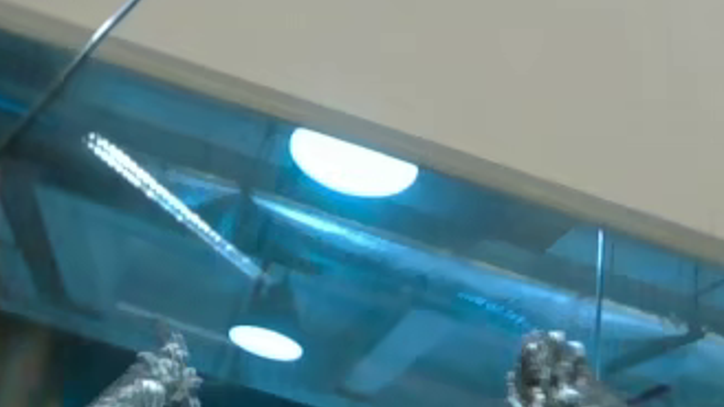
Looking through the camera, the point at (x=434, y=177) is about 1.24 metres away.
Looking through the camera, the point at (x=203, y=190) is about 1.38 metres away.
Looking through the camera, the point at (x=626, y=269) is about 1.31 metres away.
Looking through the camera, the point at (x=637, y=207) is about 1.22 metres away.
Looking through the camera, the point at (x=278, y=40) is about 1.27 metres away.
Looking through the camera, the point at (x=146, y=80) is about 1.27 metres away.
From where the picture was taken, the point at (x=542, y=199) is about 1.22 metres away.
